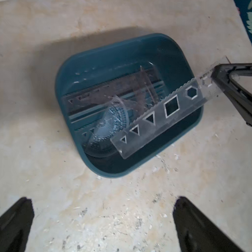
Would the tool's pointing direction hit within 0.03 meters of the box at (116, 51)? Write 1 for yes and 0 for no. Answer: 0
